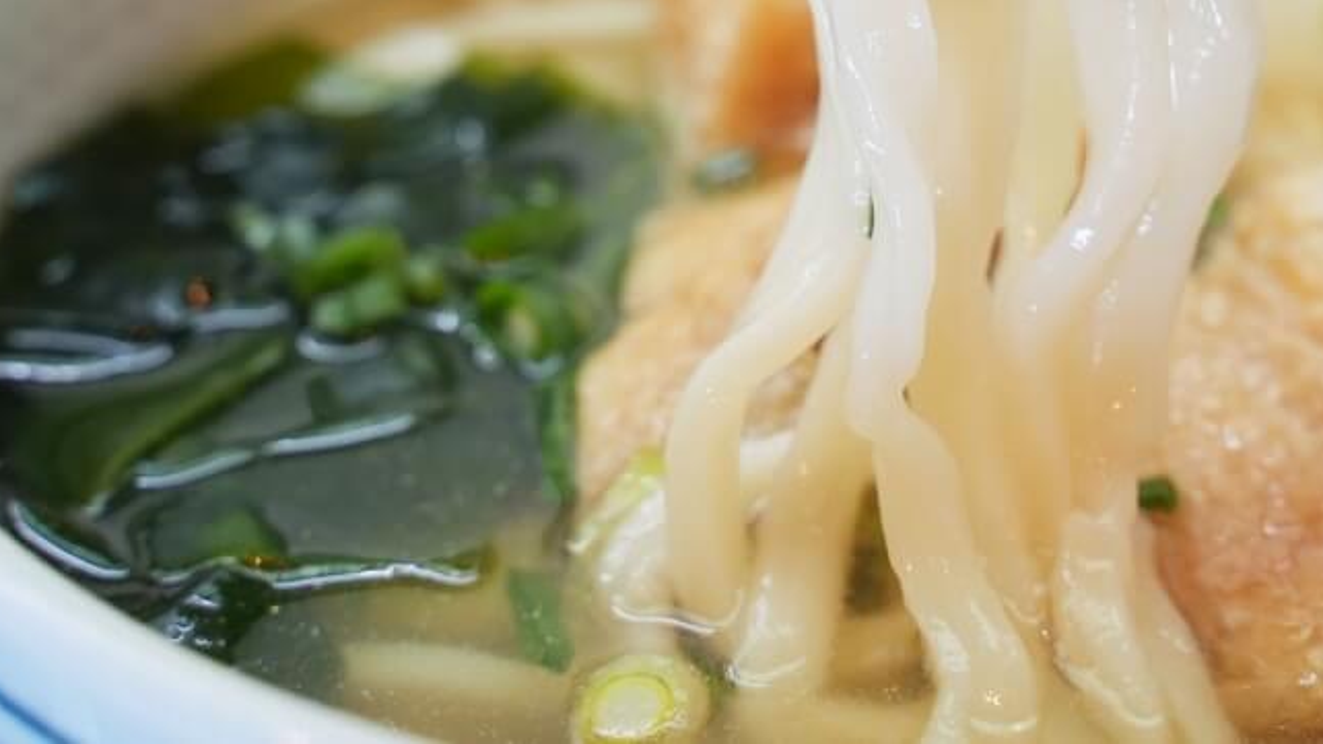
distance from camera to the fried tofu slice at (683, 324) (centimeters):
31
